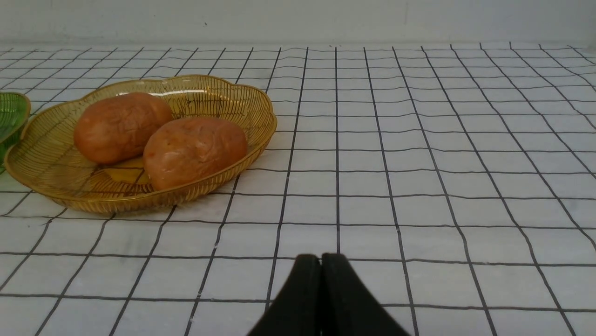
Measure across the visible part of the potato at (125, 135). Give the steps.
True size ≈ 6.1 cm
Edge pixels: (113, 97), (132, 157)
Apparent size = √((132 - 113)² + (157 - 97)²) = 63 px
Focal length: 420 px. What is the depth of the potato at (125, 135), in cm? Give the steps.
Depth = focal length × true size / apparent size = 420 × 6.1 / 63 = 40.7 cm
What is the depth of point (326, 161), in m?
0.444
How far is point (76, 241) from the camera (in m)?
0.345
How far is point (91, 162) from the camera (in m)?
0.439
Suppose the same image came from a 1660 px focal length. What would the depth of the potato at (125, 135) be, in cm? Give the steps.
Depth = focal length × true size / apparent size = 1660 × 6.1 / 63 = 160.7 cm
